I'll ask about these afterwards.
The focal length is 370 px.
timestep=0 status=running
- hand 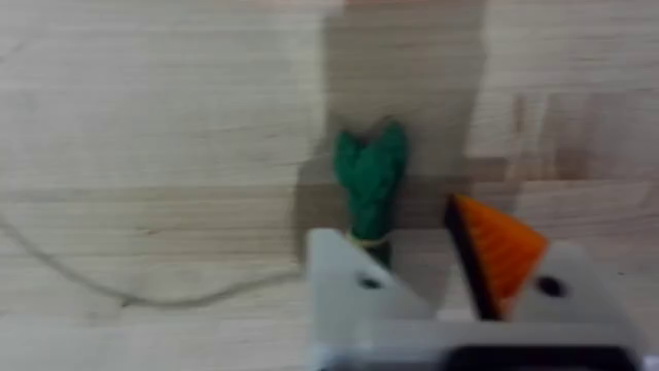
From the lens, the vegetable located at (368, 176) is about 16.0 cm away.
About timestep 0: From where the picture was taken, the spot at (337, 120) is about 17.4 cm away.
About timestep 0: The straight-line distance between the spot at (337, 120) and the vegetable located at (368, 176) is 3.3 cm.
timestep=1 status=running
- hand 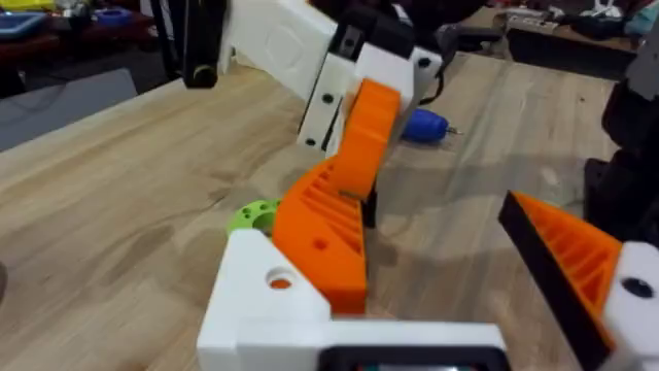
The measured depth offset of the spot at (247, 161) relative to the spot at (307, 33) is 26.6 cm.
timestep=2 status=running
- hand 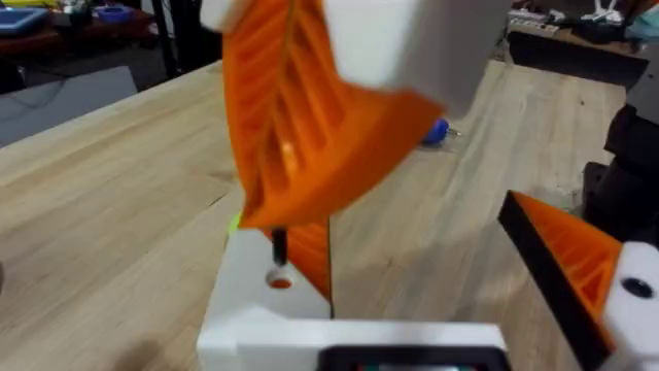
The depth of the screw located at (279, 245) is 15.0 cm.
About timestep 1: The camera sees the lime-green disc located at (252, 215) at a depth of 39.6 cm.
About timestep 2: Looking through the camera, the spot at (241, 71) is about 13.6 cm away.
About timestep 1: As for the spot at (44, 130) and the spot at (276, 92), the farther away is the spot at (44, 130).
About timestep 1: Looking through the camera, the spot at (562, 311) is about 12.9 cm away.
